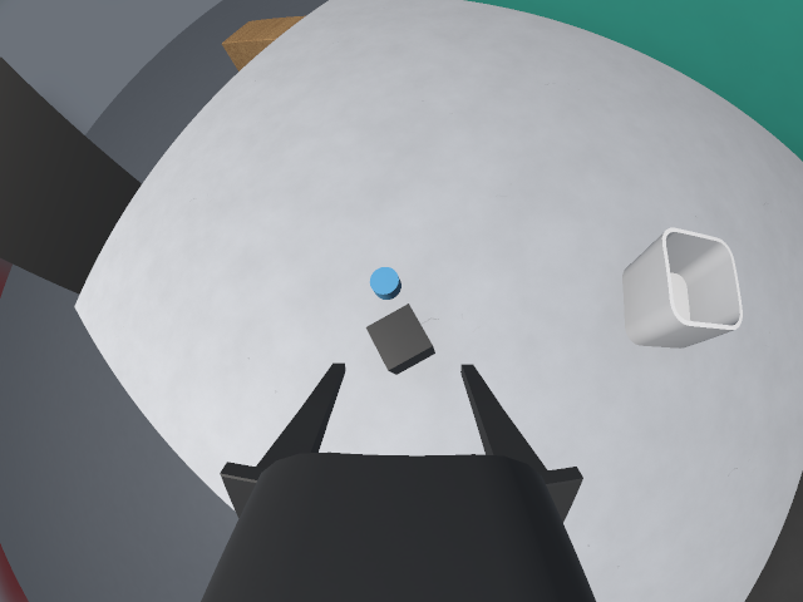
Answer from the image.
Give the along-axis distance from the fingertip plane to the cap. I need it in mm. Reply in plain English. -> The approach-axis offset between the TCP and the cap is 159 millimeters.
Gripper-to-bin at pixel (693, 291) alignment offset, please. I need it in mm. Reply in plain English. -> The alignment correction needed for the bin in the gripper's frame is 304 millimeters right and 14 millimeters up.
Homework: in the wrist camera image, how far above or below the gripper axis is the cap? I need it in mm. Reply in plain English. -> On the wrist cam picture, the cap is away from where the fingers aim, vertically, by 7 millimeters up.
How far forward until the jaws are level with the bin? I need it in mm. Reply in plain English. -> The along-axis distance from the fingertips to the bin works out to 113 millimeters.
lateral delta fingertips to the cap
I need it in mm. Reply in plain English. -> I need to move sideways to line up with the cap, and the move is 17 millimeters left.
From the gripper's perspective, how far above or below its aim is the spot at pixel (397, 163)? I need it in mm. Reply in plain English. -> In the tool frame, the up-or-down offset from the tool line to the spot at pixel (397, 163) is 130 millimeters up.
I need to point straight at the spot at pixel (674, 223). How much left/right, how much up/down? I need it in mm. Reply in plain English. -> To line the gripper up with the spot at pixel (674, 223), it should move 318 millimeters right and 82 millimeters up.
